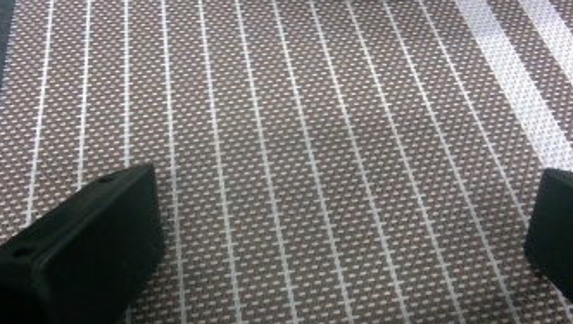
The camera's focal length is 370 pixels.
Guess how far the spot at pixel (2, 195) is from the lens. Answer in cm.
10.4 centimeters
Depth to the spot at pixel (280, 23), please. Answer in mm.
127 millimeters
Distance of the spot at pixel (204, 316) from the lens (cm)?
8.7 centimeters
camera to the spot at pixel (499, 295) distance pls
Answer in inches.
3.4 inches
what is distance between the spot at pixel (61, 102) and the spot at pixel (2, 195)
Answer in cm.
3.1 centimeters
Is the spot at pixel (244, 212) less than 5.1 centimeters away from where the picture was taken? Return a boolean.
false
